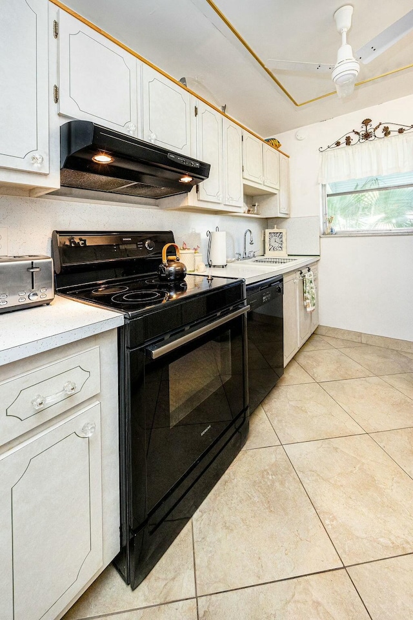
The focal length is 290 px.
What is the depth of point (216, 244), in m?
2.574
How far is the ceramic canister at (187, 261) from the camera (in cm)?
216.4
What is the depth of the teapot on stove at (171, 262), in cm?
154.1
